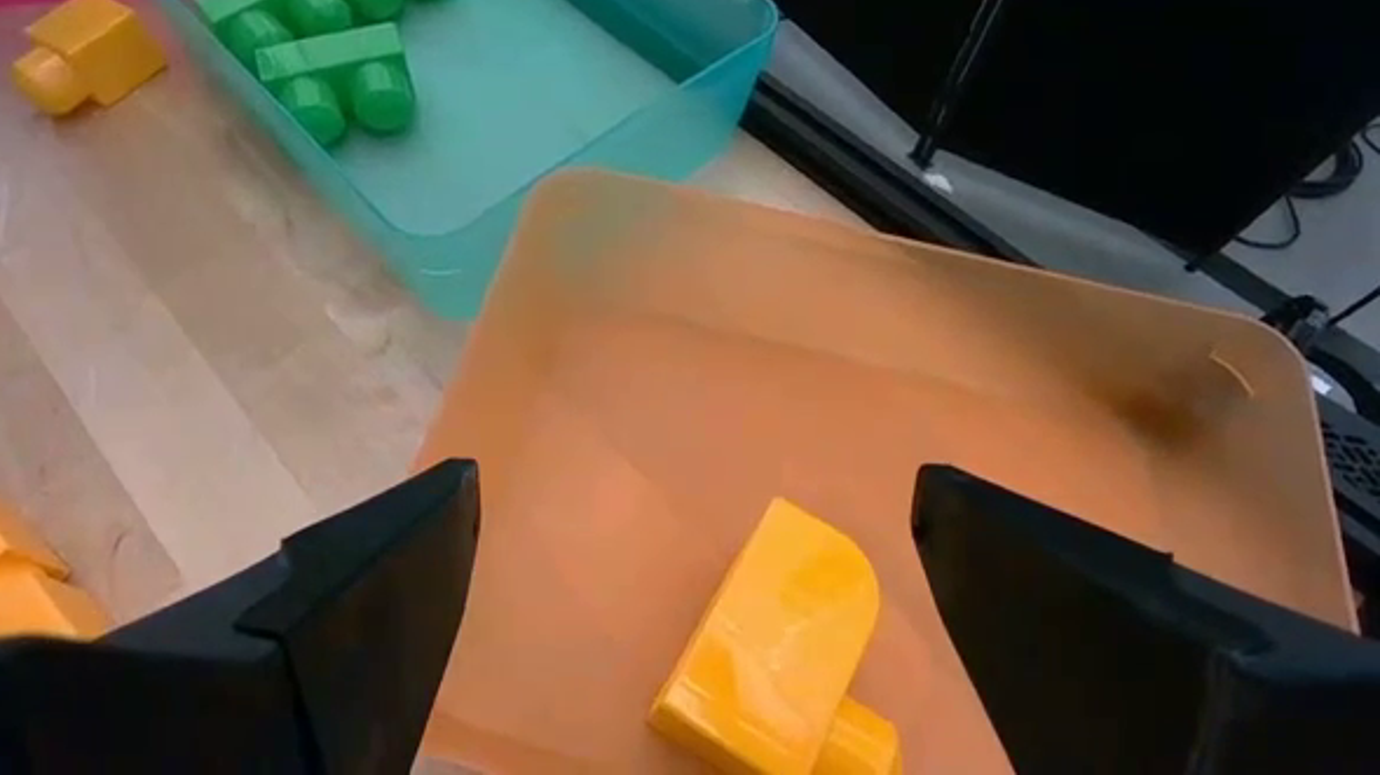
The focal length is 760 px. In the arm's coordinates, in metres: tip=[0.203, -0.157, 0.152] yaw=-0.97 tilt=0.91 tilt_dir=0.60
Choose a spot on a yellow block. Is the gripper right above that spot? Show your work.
Yellow block: pixel (783, 633)
Spot straight below the gripper: (669, 673)
Gap right in the image ≈ 0.025 m
Gap up in the image ≈ -0.002 m
Image right, in the arm's axes = (cos(yaw), sin(yaw)) = (cos(-0.97), sin(-0.97)) = (0.565, -0.825)
Image up, in the arm's axes = (-sin(yaw), cos(yaw)) = (0.825, 0.565)
Move = gap right · image right + gap up · image up = 0.025 · (0.565, -0.825) + (-0.002) · (0.825, 0.565) = (0.012, -0.022) m
Goal = tip + move = (0.203, -0.157) + (0.012, -0.022) = (0.215, -0.179) m
Length of the move = √(0.012² + (-0.022)²) = 0.025 m
Lined up (within 0.02 m)? 0.025 ≥ 0.02, so no
